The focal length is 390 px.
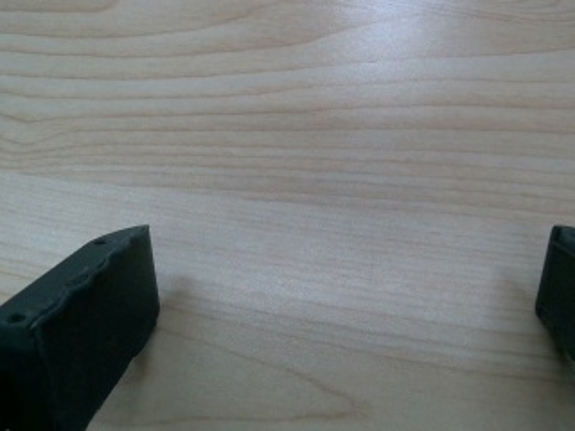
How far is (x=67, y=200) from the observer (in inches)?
4.48

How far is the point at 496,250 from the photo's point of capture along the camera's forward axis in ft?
0.329

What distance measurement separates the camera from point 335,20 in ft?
0.464

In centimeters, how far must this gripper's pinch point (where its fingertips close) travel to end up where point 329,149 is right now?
2.9

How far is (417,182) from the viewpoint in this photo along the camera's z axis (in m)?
0.111

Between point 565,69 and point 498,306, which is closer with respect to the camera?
point 498,306

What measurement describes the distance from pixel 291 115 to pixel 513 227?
7.3cm

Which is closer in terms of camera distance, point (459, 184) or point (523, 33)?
point (459, 184)

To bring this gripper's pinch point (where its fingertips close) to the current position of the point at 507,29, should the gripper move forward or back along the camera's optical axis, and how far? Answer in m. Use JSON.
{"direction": "forward", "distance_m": 0.025}

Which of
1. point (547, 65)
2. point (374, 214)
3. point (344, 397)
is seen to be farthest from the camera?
point (547, 65)

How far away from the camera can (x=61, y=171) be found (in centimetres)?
11.8

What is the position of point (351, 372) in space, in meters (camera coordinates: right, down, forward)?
(0.015, 0.036, 0.089)

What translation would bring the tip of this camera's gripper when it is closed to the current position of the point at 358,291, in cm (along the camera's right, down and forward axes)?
(0.2, 1.1, -1.4)

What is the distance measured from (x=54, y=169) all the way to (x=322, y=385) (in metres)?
0.097

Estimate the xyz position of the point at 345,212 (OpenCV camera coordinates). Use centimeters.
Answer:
(1.6, -0.1, 10.8)

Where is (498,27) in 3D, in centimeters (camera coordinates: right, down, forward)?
(7.7, -6.8, 13.6)

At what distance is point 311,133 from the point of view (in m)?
0.120

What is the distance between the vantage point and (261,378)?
90 mm

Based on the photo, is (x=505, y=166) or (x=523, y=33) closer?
(x=505, y=166)

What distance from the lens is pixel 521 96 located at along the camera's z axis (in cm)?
12.2

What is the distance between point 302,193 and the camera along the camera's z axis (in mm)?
111

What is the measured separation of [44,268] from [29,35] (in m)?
0.094

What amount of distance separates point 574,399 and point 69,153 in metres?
0.148

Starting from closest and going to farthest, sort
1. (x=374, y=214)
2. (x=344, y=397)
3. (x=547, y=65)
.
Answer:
1. (x=344, y=397)
2. (x=374, y=214)
3. (x=547, y=65)

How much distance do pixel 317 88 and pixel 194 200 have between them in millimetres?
54

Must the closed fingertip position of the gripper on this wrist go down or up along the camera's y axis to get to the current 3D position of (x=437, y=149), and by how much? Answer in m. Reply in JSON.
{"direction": "up", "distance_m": 0.028}
